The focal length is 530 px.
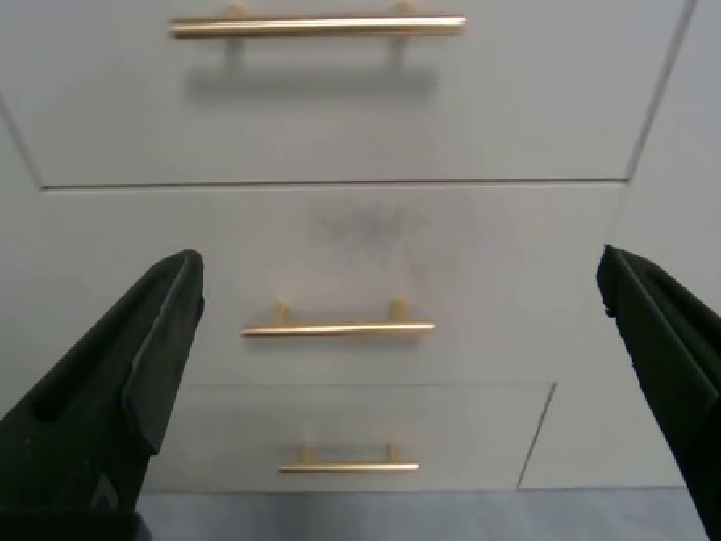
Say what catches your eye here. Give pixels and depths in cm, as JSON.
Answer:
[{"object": "stacked drawers", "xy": [334, 228], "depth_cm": 37.1}]

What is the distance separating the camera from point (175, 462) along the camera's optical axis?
0.615 metres

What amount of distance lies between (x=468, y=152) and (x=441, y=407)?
0.294m

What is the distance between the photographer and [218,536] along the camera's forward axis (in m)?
0.718

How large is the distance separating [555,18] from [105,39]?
240 millimetres

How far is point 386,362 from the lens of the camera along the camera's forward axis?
1.565 ft

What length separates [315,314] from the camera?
16.96 inches

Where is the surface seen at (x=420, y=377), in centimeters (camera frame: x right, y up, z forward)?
(5.6, -10.1, 49.3)

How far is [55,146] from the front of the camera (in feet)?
1.070

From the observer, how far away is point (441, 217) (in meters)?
0.365

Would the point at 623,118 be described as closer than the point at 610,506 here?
Yes

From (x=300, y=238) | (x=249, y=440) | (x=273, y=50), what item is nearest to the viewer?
(x=273, y=50)

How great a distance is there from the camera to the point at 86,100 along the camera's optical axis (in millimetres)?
306

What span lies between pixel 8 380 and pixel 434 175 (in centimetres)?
45.6

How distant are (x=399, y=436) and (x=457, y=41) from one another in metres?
0.416

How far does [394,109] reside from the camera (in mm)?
311

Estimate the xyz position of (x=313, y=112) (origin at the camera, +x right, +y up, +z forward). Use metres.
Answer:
(-0.028, 0.093, 0.312)

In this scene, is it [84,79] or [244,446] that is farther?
[244,446]
